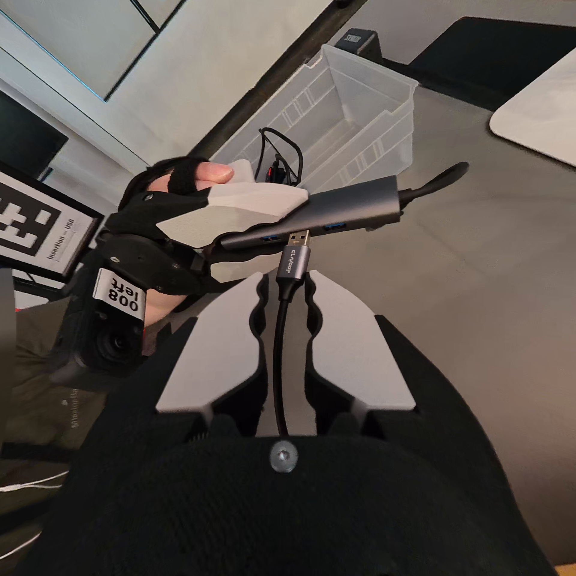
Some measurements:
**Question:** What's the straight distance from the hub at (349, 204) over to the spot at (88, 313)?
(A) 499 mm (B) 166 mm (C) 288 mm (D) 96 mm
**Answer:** (B) 166 mm

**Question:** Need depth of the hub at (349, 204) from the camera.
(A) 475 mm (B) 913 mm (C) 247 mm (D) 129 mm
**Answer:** (D) 129 mm

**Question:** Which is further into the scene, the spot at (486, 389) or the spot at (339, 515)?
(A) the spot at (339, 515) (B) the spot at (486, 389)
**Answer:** (B) the spot at (486, 389)

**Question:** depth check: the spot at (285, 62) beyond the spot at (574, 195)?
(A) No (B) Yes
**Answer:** (B) Yes

